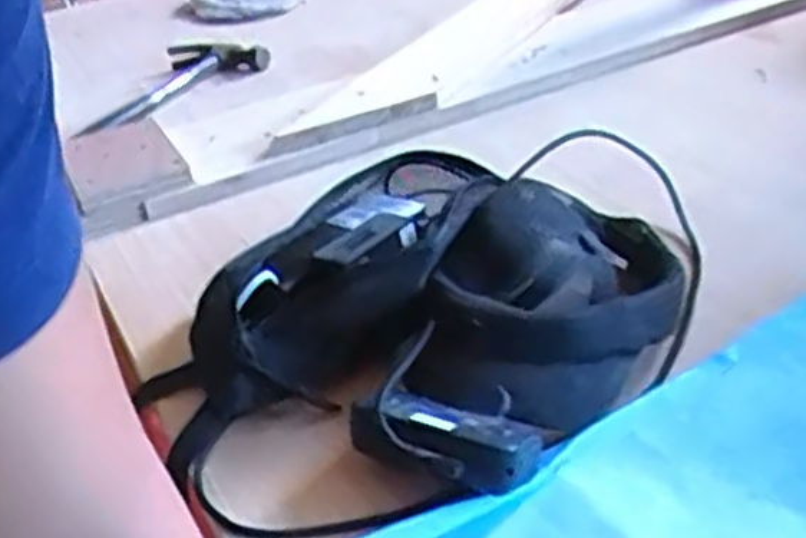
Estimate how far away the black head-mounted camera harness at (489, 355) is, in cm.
63.1
